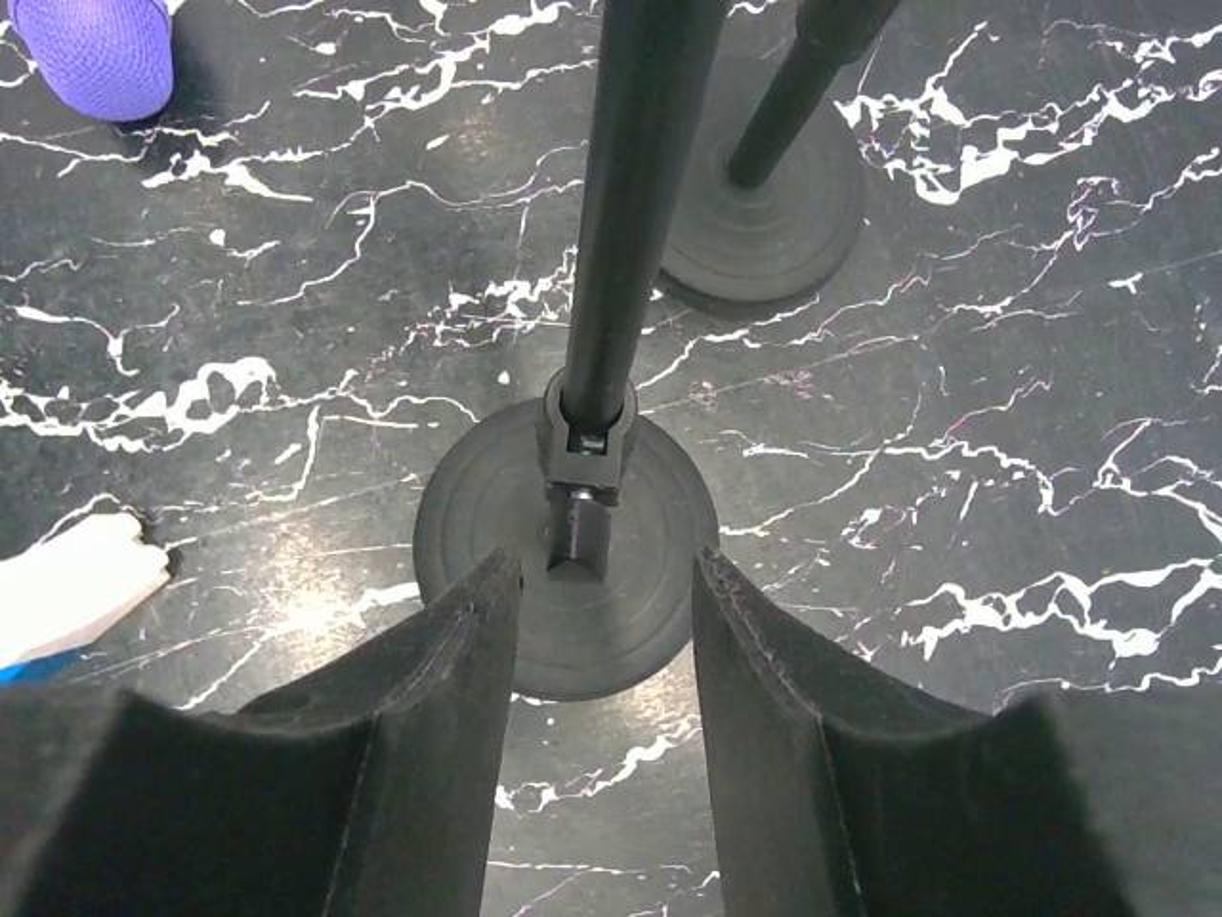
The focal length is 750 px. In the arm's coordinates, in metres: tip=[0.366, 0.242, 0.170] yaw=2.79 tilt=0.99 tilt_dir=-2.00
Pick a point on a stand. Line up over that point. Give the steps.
Stand: pixel (592, 558)
Going straight down, the gripper lands at: (604, 565)
Gap right in the image ~ -0.003 m
Gap up in the image ~ 0.001 m
Image right, in the arm's axes = (cos(yaw), sin(yaw)) = (cos(2.79), sin(2.79)) = (-0.939, 0.344)
Image up, in the arm's axes = (-sin(yaw), cos(yaw)) = (-0.344, -0.939)
Move = gap right * image right + gap up * image up = -0.003 * (-0.939, 0.344) + 0.001 * (-0.344, -0.939) = (0.002, -0.002) m
Goal = tip + move = (0.366, 0.242) + (0.002, -0.002) = (0.368, 0.240) m
Length of the move = sqrt(0.002**2 + (-0.002)**2) = 0.003 m
Lined up to begin with (within 0.02 m)? 0.003 < 0.02, so yes
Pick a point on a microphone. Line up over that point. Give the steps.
Microphone: pixel (100, 52)
Going straight down, the gripper lands at: (604, 565)
Gap right in the image ~ -0.167 m
Gap up in the image ~ 0.176 m
Image right, in the arm's axes = (cos(yaw), sin(yaw)) = (cos(2.79), sin(2.79)) = (-0.939, 0.344)
Image up, in the arm's axes = (-sin(yaw), cos(yaw)) = (-0.344, -0.939)
Move = gap right * image right + gap up * image up = -0.167 * (-0.939, 0.344) + 0.176 * (-0.344, -0.939) = (0.096, -0.223) m
Goal = tip + move = (0.366, 0.242) + (0.096, -0.223) = (0.462, 0.019) m
Length of the move = sqrt(0.096**2 + (-0.223)**2) = 0.243 m
Lined up to begin with (within 0.02 m)? 0.243 >= 0.02, so no
